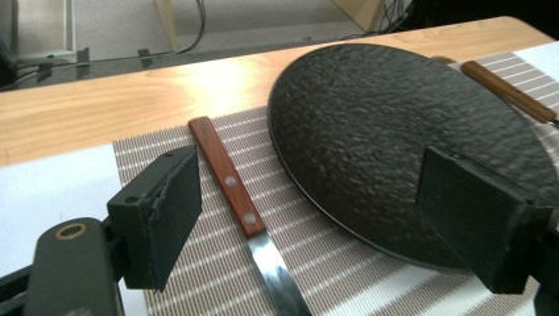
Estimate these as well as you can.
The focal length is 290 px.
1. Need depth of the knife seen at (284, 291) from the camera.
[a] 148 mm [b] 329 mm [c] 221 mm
[a] 148 mm
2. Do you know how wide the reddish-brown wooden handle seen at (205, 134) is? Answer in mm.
14 mm
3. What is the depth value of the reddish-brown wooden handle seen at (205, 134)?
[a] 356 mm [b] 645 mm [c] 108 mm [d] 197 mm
[d] 197 mm
